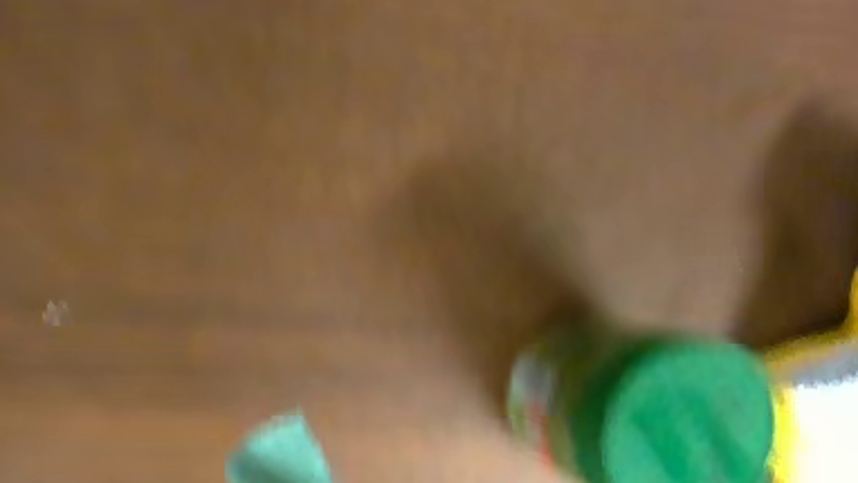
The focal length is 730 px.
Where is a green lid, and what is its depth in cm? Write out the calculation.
Position in the image: (674, 409)
Edges: (578, 440), (771, 440)
Apparent span = 771 − 578 = 193 px
Physical span ≈ 6.3 cm
Distance = focal length × physical span ÷ apparent span = 730 × 6.3 ÷ 193 = 23.8 cm
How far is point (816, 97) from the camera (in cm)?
31.5
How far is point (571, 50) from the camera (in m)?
0.295
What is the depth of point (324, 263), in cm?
28.7
